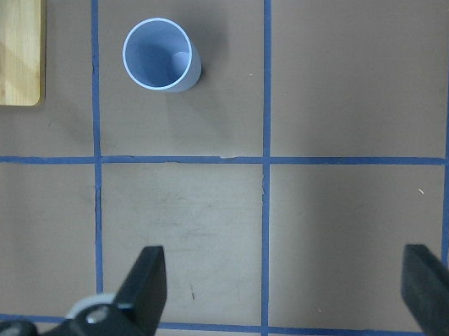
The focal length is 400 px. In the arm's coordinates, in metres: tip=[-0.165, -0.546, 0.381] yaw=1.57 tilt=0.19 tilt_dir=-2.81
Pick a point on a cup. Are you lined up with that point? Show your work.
Cup: at (161, 60)
Spot straight below the gripper: (287, 178)
Offset right in the image ≈ -0.166 m
Offset up in the image ≈ 0.162 m
Image right, in the arm's axes = (cos(yaw), sin(yaw)) = (cos(1.57), sin(1.57)) = (0.001, 1.000)
Image up, in the arm's axes = (-sin(yaw), cos(yaw)) = (-1.000, 0.001)
Move = offset right · image right + offset up · image up = -0.166 · (0.001, 1.000) + 0.162 · (-1.000, 0.001) = (-0.162, -0.166) m
New position = tip + move = (-0.165, -0.546) + (-0.162, -0.166) = (-0.327, -0.712) m
Distance to move = √((-0.162)² + (-0.166)²) = 0.232 m
Lined up (within 0.02 m)? 0.232 ≥ 0.02, so no
